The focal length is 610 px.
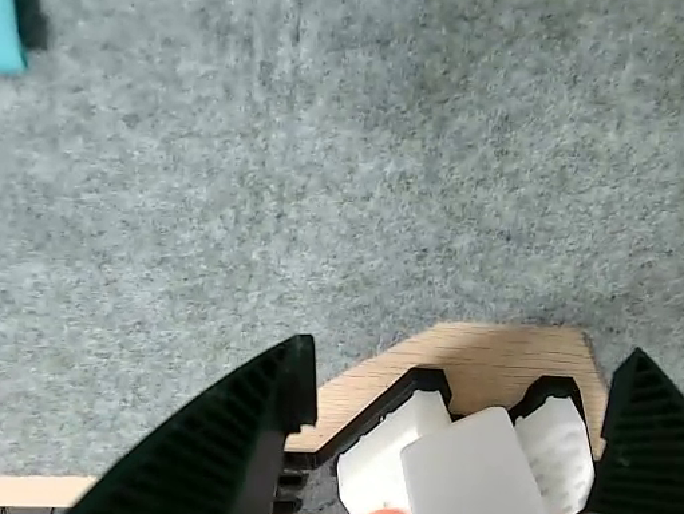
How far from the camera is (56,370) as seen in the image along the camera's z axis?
0.713ft

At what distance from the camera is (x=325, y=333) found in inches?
8.69

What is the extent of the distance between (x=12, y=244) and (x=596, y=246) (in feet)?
0.62

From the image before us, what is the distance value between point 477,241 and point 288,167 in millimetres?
69

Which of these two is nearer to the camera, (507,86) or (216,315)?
(507,86)

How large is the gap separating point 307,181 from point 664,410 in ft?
0.38

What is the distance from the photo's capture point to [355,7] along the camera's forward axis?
0.528ft

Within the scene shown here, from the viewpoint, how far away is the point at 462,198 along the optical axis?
7.67 inches

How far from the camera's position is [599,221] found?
0.671ft

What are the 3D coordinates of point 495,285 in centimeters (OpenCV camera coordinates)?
(5.4, 1.0, 21.6)

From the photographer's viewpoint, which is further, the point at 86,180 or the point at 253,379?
the point at 86,180

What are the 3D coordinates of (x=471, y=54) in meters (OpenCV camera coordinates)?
(0.036, -0.057, 0.171)

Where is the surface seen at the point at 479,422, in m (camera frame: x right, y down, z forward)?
(0.054, 0.064, 0.237)

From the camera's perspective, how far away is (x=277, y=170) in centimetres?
18.4

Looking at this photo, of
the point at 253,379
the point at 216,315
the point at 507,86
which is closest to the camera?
the point at 253,379

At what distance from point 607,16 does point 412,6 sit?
5.5 cm

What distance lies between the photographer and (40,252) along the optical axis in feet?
0.63

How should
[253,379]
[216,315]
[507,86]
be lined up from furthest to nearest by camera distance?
[216,315], [507,86], [253,379]

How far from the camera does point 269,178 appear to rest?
185 millimetres

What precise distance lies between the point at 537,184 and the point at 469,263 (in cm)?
3.5

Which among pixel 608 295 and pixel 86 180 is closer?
pixel 86 180

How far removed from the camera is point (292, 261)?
0.20m
